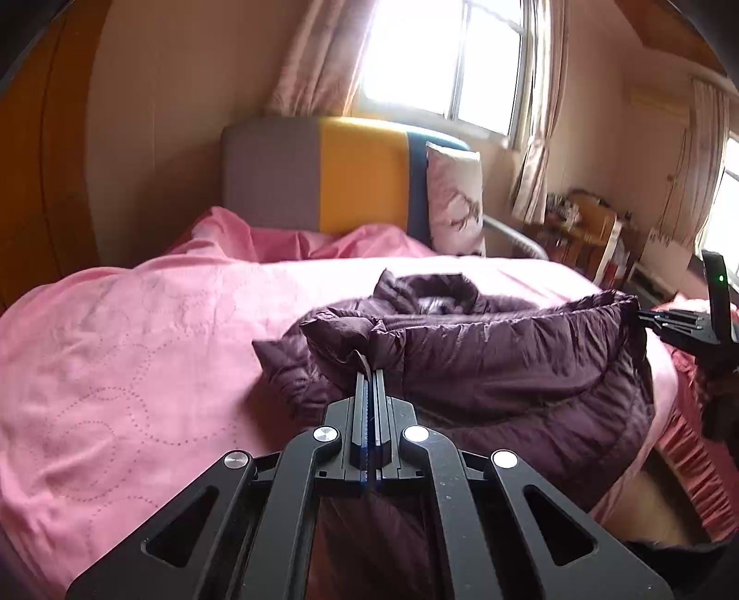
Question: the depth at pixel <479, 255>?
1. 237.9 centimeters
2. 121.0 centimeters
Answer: 2. 121.0 centimeters

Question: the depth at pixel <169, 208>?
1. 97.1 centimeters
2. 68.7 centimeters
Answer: 1. 97.1 centimeters

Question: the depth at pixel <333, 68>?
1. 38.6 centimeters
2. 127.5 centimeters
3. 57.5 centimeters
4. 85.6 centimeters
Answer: 4. 85.6 centimeters

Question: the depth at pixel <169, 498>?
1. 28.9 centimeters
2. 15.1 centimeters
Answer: 2. 15.1 centimeters

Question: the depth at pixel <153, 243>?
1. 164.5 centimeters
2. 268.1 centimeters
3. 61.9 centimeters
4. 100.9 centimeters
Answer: 4. 100.9 centimeters

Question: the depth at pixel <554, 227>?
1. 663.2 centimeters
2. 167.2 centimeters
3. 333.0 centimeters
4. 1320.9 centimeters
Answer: 2. 167.2 centimeters

